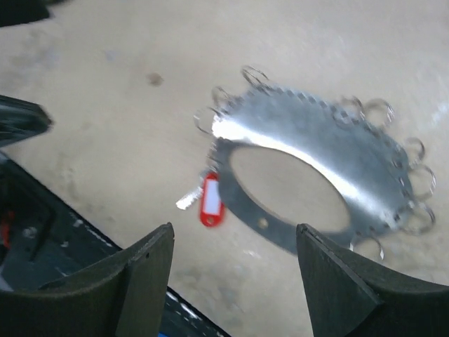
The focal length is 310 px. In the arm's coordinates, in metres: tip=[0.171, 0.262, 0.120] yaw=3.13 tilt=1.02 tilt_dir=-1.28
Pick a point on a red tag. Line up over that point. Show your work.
Red tag: pixel (212, 205)
Going straight down, the gripper lands at: (294, 242)
Gap right in the image: about -0.071 m
Gap up in the image: about 0.033 m
Image right, in the arm's axes = (cos(yaw), sin(yaw)) = (cos(3.13), sin(3.13)) = (-1.000, 0.012)
Image up, in the arm's axes = (-sin(yaw), cos(yaw)) = (-0.012, -1.000)
Move = gap right * image right + gap up * image up = -0.071 * (-1.000, 0.012) + 0.033 * (-0.012, -1.000) = (0.071, -0.034) m
New position = tip + move = (0.171, 0.262) + (0.071, -0.034) = (0.242, 0.228) m
Length of the move = sqrt(0.071^2 + (-0.034)^2) = 0.079 m
Lined up before moving (within 0.02 m)? 0.079 >= 0.02, so no
